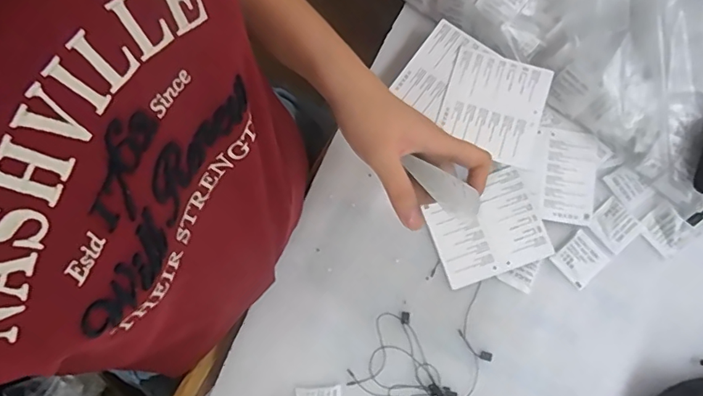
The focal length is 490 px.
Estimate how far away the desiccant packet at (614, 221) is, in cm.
46.2
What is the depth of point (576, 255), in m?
0.454
